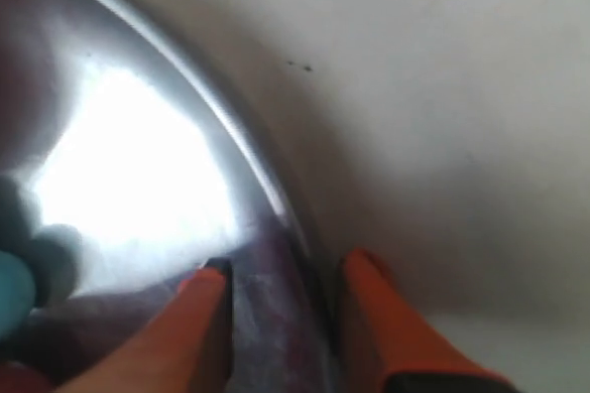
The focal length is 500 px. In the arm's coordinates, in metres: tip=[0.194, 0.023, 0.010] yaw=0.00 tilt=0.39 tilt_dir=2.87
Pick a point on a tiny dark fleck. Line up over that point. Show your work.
Tiny dark fleck: pixel (306, 68)
Going straight down, the gripper lands at: (301, 274)
Offset right in the picture ≈ -0.006 m
Offset up in the picture ≈ 0.052 m
Picture right, in the arm's axes = (cos(yaw), sin(yaw)) = (cos(0.00), sin(0.00)) = (1.000, 0.000)
Picture up, in the arm's axes = (-sin(yaw), cos(yaw)) = (0.000, 1.000)
Move = offset right × picture right + offset up × picture up = -0.006 × (1.000, 0.000) + 0.052 × (0.000, 1.000) = (-0.006, 0.052) m
Goal = tip + move = (0.194, 0.023) + (-0.006, 0.052) = (0.188, 0.075) m
Distance to move = √((-0.006)² + 0.052²) = 0.052 m
Lined up before the move (within 0.02 m)? 0.052 ≥ 0.02, so no
